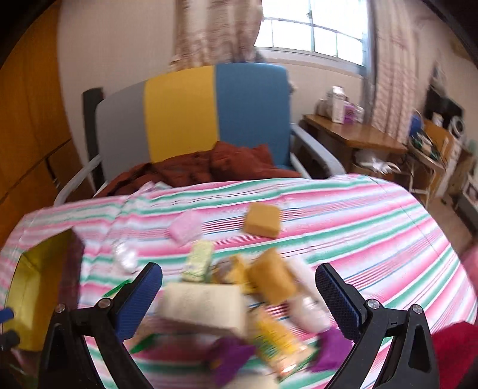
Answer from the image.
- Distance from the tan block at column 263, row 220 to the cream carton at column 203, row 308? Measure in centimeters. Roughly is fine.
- 18 centimeters
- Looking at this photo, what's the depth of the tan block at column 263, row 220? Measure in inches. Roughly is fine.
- 12 inches
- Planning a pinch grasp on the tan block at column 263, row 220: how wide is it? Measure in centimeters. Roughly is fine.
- 6 centimeters
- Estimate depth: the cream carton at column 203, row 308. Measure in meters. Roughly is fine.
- 0.17 meters
